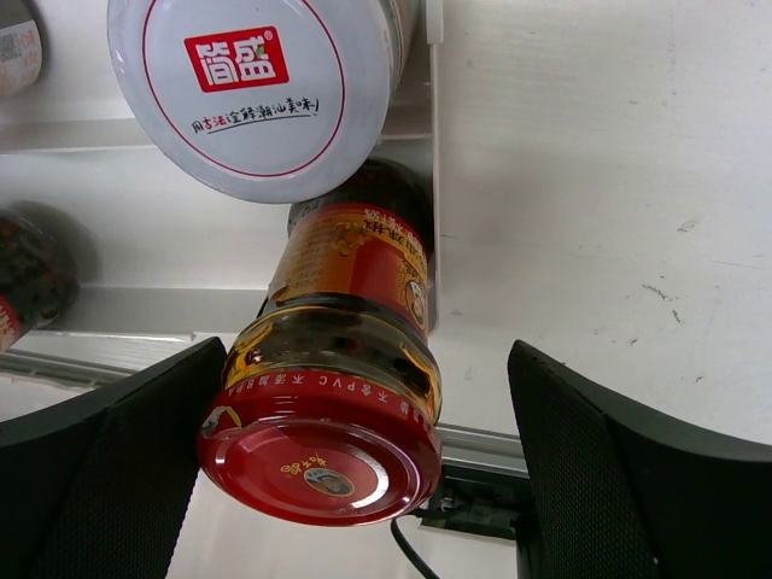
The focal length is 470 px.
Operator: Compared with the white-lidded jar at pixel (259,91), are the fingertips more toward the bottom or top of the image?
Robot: bottom
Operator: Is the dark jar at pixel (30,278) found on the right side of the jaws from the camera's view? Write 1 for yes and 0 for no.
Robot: 0
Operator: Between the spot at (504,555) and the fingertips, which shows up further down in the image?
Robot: the spot at (504,555)
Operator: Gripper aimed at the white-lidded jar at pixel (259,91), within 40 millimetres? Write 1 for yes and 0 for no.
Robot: 0
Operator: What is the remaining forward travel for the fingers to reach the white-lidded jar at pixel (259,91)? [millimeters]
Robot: about 18 millimetres
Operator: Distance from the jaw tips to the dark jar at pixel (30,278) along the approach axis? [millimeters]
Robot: about 67 millimetres
